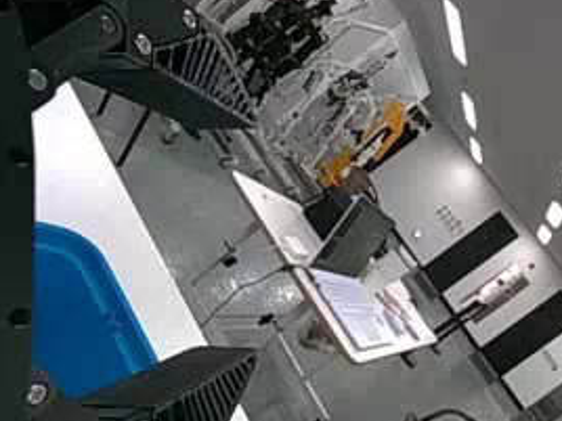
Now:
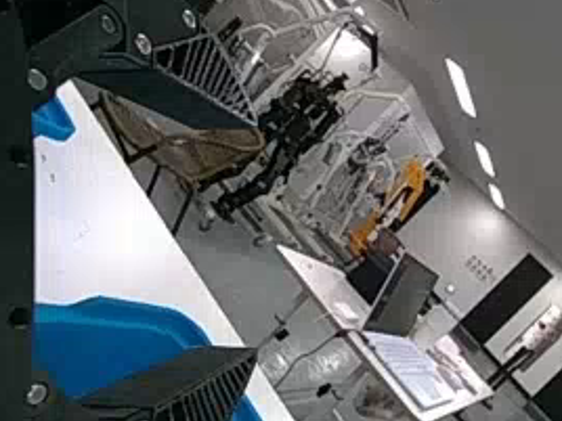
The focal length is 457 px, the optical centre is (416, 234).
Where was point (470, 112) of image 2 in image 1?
[461, 59]
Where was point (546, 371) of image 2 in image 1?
[497, 326]
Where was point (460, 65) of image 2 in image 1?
[457, 8]
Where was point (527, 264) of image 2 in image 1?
[495, 222]
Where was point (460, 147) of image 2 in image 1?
[446, 95]
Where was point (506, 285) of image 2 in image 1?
[472, 239]
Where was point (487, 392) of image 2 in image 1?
[430, 339]
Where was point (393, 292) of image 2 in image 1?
[345, 233]
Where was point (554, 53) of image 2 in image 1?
[553, 10]
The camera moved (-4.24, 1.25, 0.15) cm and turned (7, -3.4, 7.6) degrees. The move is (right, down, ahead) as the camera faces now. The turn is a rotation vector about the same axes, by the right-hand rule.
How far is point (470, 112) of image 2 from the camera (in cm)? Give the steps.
Same point in image 1: (461, 59)
Lens distortion: small
With the camera's turn undone = (461, 59) rotated by (-7, 3.4, -7.6) degrees = (467, 114)
Parallax in x = 467 - 470 = -3 px, too small to triangulate
Depth ≈ 608.8 cm
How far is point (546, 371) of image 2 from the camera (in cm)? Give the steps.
Same point in image 1: (497, 326)
Lens distortion: small
With the camera's turn undone = (497, 326) rotated by (-7, 3.4, -7.6) degrees = (544, 373)
Parallax in x = 544 - 546 = -2 px, too small to triangulate
Depth ≈ 817.7 cm
